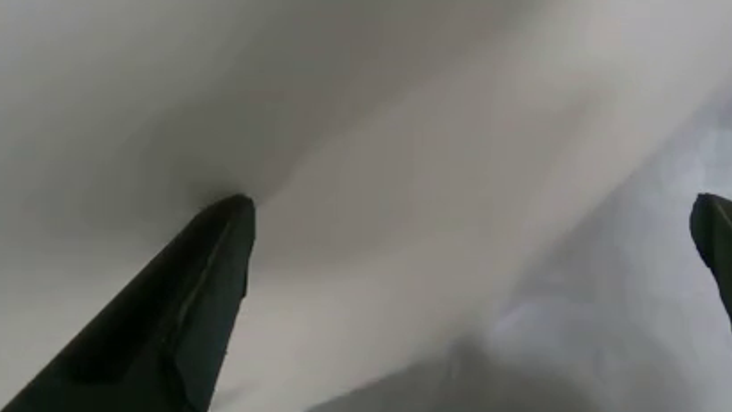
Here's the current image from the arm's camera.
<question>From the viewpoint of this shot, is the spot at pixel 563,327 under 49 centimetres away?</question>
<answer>Nope</answer>
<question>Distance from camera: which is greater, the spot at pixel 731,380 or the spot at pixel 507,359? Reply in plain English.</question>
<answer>My answer is the spot at pixel 507,359.</answer>
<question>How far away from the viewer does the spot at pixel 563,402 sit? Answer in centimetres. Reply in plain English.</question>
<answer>The spot at pixel 563,402 sits about 65.9 centimetres away.</answer>
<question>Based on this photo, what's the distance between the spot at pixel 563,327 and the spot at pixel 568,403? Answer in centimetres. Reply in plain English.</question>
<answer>That's roughly 9.0 centimetres.</answer>
